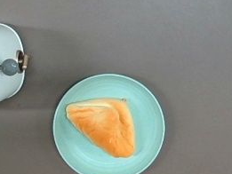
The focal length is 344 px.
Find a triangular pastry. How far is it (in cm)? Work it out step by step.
Position in the image: (105, 127)
Opposite edges: (97, 98), (104, 151)
Apparent size = sqrt((104 - 97)^2 + (151 - 98)^2) = 53 px
True size: about 9.3 cm
Depth = focal length * true size / apparent size = 344 * 9.3 / 53 = 60.4 cm
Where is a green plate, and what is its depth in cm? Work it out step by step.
Position in the image: (148, 151)
Opposite edges: (70, 88), (148, 166)
Apparent size = sqrt((148 - 70)^2 + (166 - 88)^2) = 110 px
True size: about 20.1 cm
Depth = focal length * true size / apparent size = 344 * 20.1 / 110 = 62.9 cm
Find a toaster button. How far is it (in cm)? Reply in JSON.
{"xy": [6, 66], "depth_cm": 49.3}
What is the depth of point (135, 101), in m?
0.626
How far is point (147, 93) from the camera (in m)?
0.619
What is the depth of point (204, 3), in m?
0.619
